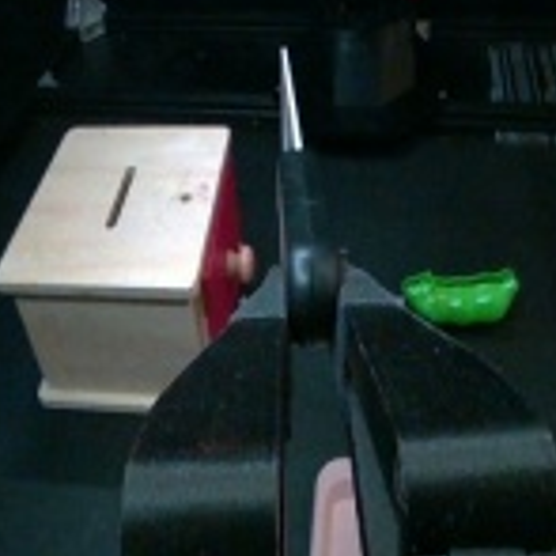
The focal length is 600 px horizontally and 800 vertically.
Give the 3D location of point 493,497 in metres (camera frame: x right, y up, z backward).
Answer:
(0.026, -0.020, -0.074)

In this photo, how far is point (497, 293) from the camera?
48.0cm

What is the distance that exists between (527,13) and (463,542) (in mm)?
809

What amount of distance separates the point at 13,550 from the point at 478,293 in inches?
14.59

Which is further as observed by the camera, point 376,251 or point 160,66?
point 160,66

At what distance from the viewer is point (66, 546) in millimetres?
412

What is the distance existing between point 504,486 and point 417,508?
0.01 m

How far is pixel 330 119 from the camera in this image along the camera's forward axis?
0.63m

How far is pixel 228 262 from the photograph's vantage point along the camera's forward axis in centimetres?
47.5

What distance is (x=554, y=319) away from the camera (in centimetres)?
48.8

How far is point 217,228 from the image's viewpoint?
0.44 metres

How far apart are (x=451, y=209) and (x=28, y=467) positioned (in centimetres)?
40.4

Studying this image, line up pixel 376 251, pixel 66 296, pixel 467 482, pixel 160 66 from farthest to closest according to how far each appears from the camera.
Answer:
1. pixel 160 66
2. pixel 376 251
3. pixel 66 296
4. pixel 467 482

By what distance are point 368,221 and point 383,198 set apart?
3.1 centimetres

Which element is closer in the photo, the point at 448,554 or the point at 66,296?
the point at 448,554

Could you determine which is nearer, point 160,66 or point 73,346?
point 73,346

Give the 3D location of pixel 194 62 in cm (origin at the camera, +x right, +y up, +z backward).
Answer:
(-10.8, 21.2, -76.0)

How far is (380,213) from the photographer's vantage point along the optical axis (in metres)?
0.58

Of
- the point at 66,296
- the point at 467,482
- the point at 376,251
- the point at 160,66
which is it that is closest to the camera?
the point at 467,482

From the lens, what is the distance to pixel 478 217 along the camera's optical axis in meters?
0.56

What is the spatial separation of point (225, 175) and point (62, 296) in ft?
0.46

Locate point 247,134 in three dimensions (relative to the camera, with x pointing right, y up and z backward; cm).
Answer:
(-3.4, 12.3, -66.7)

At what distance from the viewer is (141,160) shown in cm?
47.4
